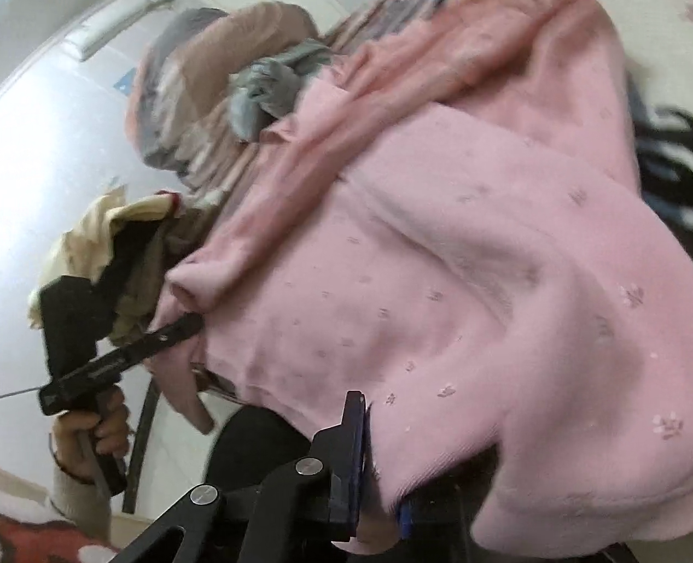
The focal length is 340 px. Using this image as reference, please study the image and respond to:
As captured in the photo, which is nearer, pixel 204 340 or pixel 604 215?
pixel 604 215

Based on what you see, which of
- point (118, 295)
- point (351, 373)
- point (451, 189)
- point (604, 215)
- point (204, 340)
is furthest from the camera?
point (118, 295)

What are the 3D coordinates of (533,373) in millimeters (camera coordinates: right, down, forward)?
(42, 20, 65)

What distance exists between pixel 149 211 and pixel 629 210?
52.6cm

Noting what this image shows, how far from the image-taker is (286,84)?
17.26 inches

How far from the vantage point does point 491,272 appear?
0.094 m

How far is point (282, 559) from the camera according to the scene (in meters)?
0.045

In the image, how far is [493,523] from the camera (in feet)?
0.178

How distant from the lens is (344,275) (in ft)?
0.510

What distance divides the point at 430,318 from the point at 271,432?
0.169 metres

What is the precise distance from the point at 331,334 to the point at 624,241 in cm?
12.3

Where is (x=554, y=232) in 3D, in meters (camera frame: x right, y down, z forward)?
(0.061, -0.016, 0.085)

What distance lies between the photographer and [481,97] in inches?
5.68

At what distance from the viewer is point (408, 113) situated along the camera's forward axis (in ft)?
0.543

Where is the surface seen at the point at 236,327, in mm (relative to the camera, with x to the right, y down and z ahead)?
(-79, 32, 230)

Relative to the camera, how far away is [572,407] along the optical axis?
59 mm

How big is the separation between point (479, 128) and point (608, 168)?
0.058m

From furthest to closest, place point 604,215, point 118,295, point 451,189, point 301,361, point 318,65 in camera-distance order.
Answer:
1. point 318,65
2. point 118,295
3. point 301,361
4. point 451,189
5. point 604,215

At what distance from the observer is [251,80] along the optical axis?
43.4cm

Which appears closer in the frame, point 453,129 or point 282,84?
point 453,129

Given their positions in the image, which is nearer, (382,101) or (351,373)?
(351,373)

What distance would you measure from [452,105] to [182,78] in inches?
31.36
